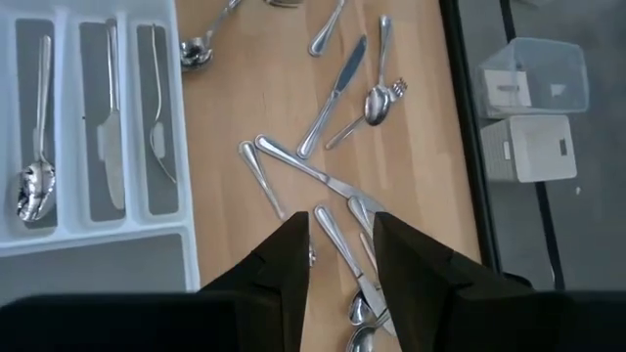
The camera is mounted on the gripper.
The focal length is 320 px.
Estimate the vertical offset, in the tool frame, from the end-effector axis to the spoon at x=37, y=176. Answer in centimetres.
down by 5.8 cm
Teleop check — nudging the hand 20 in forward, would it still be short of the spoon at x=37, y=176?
no
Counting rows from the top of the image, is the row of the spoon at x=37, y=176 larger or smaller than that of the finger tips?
smaller
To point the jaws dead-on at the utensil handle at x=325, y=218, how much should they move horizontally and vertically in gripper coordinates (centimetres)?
right by 0.9 cm, then down by 14.9 cm
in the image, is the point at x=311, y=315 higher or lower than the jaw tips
lower
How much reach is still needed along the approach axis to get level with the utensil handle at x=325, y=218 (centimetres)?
28.9 cm
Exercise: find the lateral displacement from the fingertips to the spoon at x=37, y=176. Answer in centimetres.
left by 28.9 cm
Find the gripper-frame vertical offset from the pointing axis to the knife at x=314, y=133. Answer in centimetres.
down by 4.4 cm
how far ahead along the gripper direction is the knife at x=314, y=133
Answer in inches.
13.3 in
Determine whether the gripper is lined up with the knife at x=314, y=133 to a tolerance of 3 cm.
no
